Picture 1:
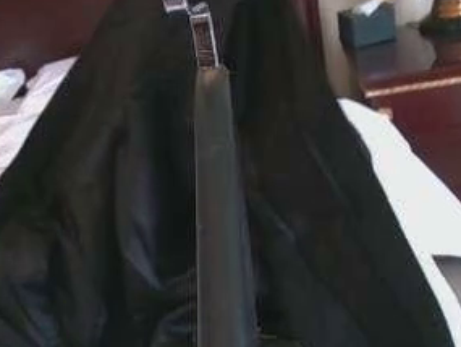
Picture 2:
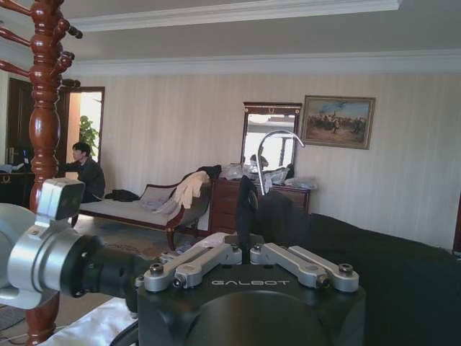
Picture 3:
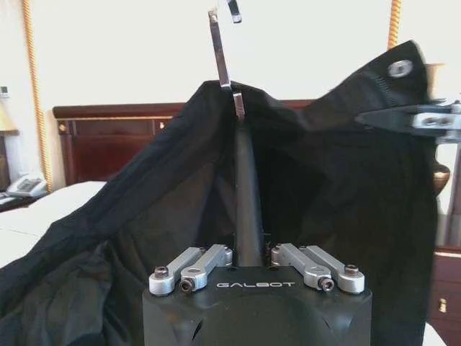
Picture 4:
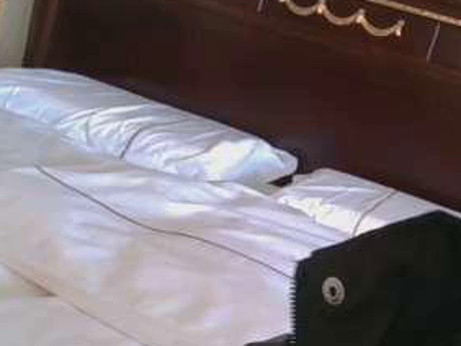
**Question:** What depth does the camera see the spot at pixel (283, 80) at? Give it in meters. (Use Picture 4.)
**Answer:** 1.78 m

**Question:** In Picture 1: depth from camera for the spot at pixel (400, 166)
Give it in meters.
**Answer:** 1.09 m

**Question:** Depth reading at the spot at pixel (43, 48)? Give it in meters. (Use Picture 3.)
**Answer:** 1.98 m

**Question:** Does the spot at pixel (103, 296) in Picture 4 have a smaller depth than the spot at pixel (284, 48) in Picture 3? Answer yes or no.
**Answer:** Yes

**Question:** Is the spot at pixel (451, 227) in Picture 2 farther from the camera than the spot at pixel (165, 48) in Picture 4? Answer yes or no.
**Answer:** Yes

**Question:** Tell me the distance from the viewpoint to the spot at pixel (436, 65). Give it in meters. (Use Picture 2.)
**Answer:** 3.11 m

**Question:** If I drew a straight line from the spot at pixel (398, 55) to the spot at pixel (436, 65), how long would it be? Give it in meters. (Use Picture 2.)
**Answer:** 0.41 m

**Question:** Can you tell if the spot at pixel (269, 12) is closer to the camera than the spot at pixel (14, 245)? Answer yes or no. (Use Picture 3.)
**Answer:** No

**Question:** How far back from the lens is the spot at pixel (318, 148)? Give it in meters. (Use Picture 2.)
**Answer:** 3.54 m

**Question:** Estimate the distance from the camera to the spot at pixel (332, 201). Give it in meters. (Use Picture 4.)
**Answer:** 1.29 m

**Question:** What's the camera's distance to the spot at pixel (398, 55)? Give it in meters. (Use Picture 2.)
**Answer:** 3.22 m

